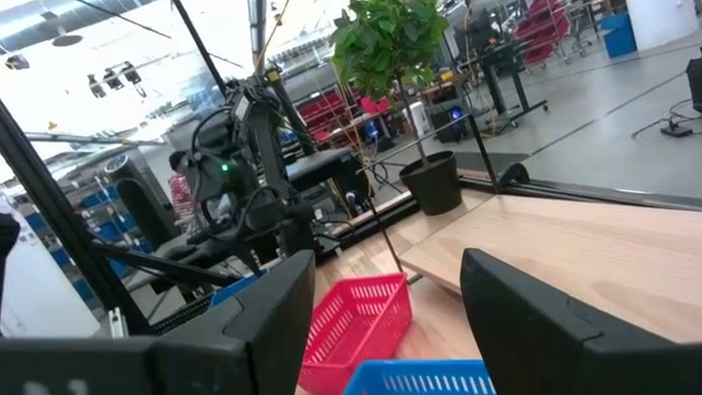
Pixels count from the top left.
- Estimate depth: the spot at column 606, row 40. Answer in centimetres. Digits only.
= 417
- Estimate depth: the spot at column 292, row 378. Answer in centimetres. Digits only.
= 8
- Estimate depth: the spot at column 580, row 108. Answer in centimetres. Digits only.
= 340
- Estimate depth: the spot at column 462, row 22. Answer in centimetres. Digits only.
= 385
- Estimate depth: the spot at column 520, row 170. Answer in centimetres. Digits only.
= 68
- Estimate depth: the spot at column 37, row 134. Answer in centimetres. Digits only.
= 332
